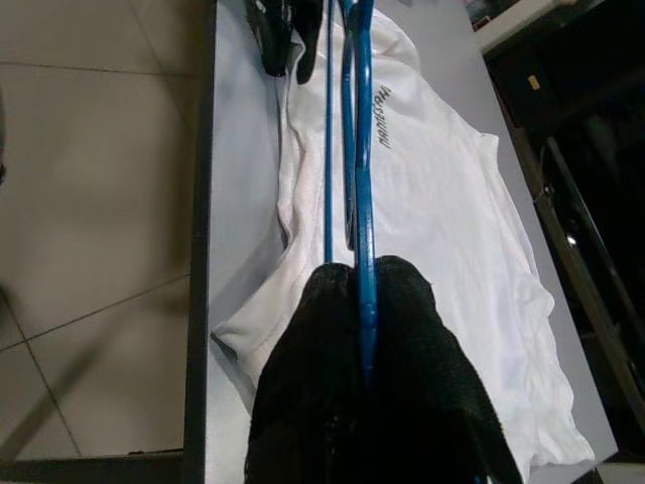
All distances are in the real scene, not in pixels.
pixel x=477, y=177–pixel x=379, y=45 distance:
9.3 inches
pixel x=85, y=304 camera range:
32.7 inches
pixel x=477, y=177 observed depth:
22.0 inches
